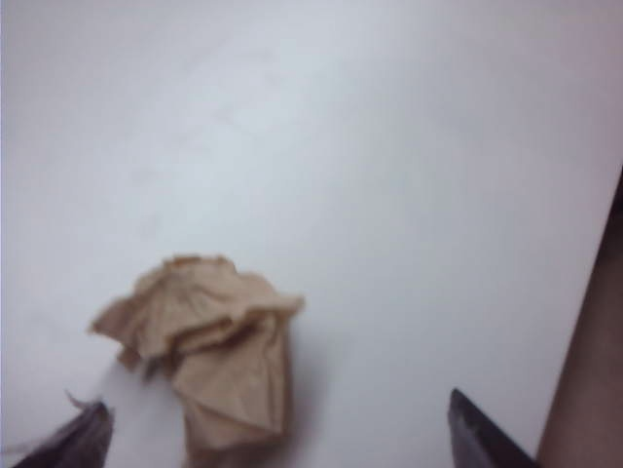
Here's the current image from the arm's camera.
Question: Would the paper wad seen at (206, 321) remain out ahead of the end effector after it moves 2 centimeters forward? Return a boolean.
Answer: True

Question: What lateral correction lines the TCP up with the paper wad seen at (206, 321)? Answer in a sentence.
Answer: For the fingers to line up with the paper wad seen at (206, 321), the hand should shift 2.8 centimeters to the left.

